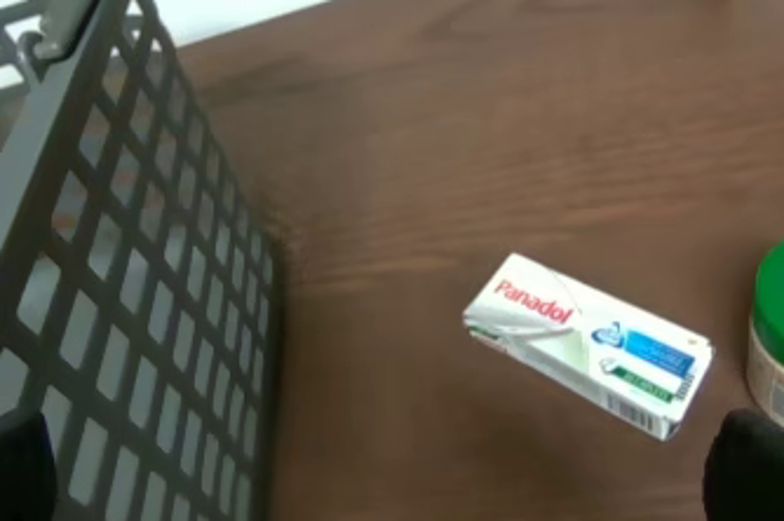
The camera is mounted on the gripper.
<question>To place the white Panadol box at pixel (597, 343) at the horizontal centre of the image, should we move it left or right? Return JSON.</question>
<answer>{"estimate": "left"}</answer>
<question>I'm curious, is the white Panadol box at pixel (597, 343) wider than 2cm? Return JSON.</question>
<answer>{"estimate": true}</answer>
